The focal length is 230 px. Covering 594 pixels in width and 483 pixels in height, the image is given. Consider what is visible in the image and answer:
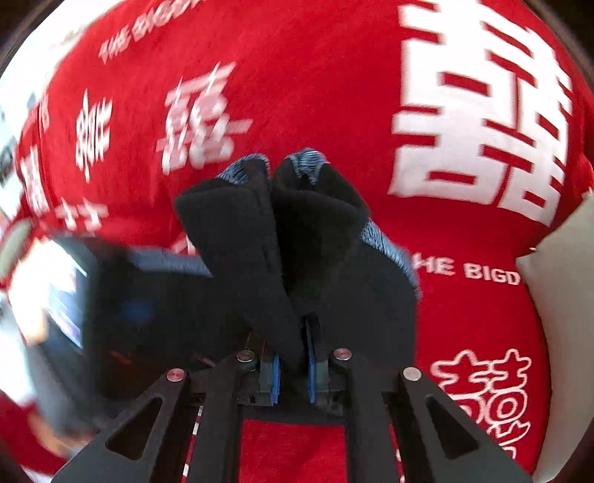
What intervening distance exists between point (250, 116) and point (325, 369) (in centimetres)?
26.6

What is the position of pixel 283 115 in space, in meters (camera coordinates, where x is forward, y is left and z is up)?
(0.228, 0.012, 0.155)

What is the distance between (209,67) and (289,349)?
0.318 meters

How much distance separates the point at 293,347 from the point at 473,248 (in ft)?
1.030

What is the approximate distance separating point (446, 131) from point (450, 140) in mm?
12

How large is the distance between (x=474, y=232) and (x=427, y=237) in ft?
0.271

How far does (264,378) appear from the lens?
0.071m

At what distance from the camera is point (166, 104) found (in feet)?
0.822

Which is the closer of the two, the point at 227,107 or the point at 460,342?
the point at 460,342

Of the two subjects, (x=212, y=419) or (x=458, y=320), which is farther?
(x=458, y=320)

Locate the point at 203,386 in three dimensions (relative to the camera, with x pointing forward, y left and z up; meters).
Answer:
(0.067, 0.032, -0.047)

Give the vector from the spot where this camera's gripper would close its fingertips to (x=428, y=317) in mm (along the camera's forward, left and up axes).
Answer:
(81, -144, -34)

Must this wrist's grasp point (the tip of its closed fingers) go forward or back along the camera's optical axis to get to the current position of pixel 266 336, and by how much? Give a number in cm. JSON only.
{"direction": "back", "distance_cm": 5.0}

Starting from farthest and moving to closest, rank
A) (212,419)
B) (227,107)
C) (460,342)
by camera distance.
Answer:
(227,107), (460,342), (212,419)

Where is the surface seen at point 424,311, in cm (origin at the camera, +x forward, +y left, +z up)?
(21.7, -14.3, -6.4)

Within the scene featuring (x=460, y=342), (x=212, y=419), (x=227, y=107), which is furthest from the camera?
(x=227, y=107)

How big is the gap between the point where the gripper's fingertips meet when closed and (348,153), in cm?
19.4

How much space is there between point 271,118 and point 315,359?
0.249m

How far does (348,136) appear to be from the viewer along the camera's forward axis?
0.741 feet

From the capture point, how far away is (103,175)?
0.347 metres

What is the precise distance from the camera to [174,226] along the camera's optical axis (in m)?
0.393

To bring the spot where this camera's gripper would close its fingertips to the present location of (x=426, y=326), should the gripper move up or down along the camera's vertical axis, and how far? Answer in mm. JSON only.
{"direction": "down", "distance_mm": 42}

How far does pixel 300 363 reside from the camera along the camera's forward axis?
0.286ft

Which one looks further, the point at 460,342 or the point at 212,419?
the point at 460,342

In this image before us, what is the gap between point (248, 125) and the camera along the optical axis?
0.241 metres

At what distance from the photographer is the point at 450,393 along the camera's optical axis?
5.99 inches

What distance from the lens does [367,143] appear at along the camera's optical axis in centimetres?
22.7
